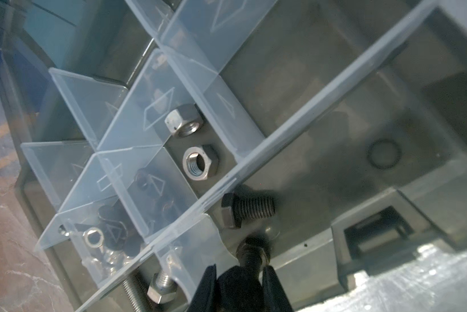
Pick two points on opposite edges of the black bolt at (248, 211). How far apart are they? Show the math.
Real size ≈ 3.4 cm
Endpoints: (221, 211), (274, 211)
Apparent size = 274 - 221 = 53 px
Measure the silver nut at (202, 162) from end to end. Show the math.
Real size ≈ 2.8 cm
Endpoints: (182, 165), (218, 160)
Apparent size = √((218 - 182)² + (165 - 160)²) = 36 px
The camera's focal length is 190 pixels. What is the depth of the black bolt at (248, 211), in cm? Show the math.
Depth = focal length × real size / apparent size = 190 × 3.4 / 53 = 12.2 cm
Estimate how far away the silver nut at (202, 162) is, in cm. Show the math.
Depth = focal length × real size / apparent size = 190 × 2.8 / 36 = 14.8 cm
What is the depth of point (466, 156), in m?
0.090
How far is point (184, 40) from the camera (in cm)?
9.2
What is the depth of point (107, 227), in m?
0.164
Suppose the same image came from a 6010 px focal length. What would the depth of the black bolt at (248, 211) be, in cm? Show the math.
Depth = focal length × real size / apparent size = 6010 × 3.4 / 53 = 385.5 cm
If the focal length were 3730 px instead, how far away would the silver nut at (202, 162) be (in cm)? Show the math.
Depth = focal length × real size / apparent size = 3730 × 2.8 / 36 = 290.1 cm
